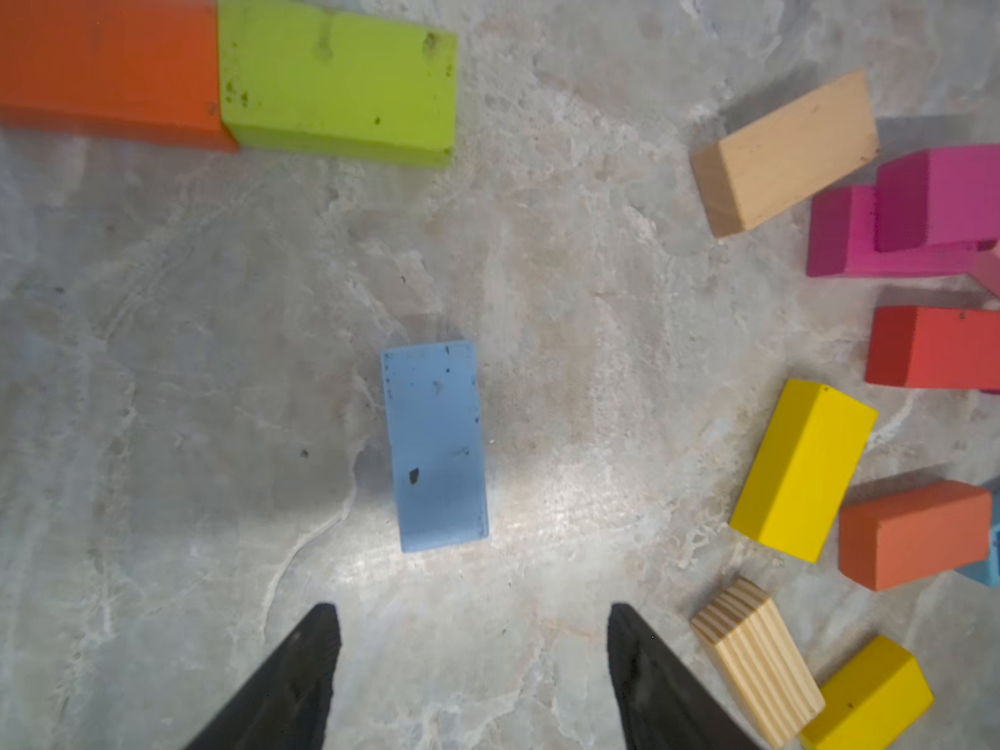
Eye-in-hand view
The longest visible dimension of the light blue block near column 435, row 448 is 5.9cm.
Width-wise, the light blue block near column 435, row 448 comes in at 2.8cm.
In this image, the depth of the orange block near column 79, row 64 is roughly 10.2cm.
